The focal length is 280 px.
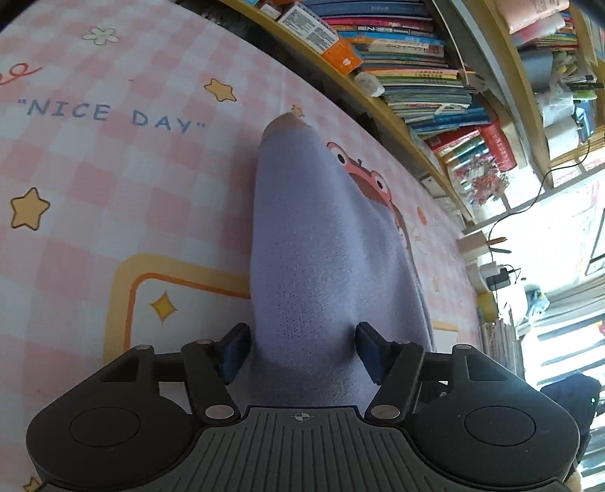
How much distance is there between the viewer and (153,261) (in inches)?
5.55

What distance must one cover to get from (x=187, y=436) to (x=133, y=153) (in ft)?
0.556

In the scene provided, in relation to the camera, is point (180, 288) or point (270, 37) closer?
point (180, 288)

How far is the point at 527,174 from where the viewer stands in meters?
0.622

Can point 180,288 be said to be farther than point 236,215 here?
No

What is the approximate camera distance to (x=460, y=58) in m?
0.337

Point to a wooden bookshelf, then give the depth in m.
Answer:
(396,128), 0.473 m

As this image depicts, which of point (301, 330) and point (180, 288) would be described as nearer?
point (301, 330)

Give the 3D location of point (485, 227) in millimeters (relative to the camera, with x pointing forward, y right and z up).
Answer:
(715, 545, 99)

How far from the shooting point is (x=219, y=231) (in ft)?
0.586

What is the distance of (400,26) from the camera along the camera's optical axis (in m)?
0.329

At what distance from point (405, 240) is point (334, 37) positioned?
328mm

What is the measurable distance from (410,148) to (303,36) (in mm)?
308

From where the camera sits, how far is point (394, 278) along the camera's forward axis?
19.4 centimetres

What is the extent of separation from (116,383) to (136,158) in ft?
0.474

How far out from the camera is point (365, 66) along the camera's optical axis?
41.5 cm

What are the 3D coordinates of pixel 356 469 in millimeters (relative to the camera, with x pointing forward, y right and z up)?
(42, 10, -40)

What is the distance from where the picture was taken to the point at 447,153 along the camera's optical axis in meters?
0.670

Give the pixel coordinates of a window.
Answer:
(570,354)
